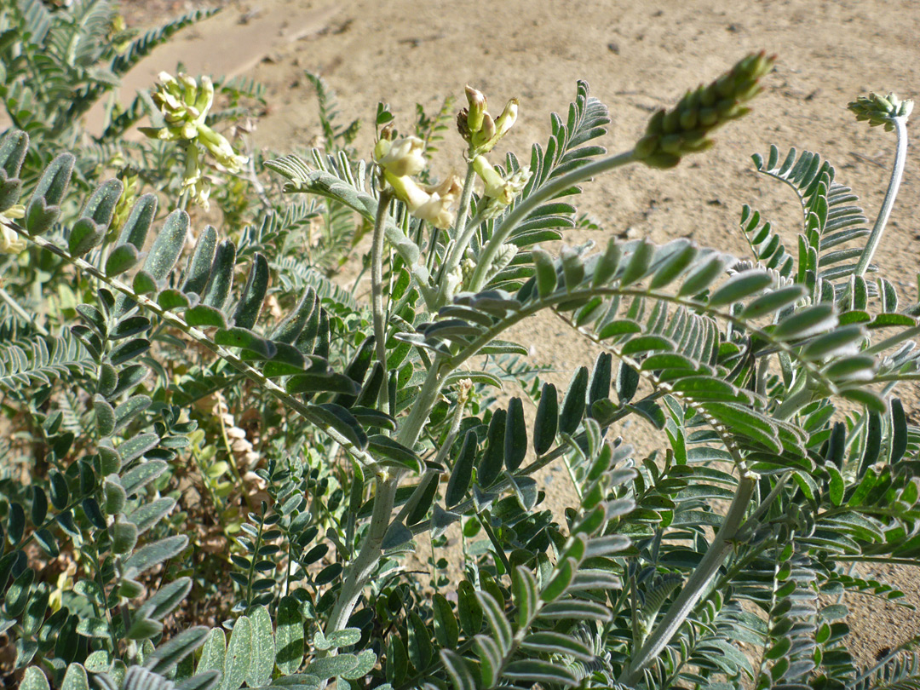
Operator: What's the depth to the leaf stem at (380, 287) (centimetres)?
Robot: 19.0
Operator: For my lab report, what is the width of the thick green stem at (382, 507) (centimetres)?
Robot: 0.5
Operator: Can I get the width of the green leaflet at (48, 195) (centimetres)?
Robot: 0.7
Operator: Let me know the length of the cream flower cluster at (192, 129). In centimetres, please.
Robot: 3.9
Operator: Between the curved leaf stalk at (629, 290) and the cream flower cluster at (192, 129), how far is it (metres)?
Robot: 0.141
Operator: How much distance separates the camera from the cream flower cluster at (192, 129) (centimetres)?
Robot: 23.8
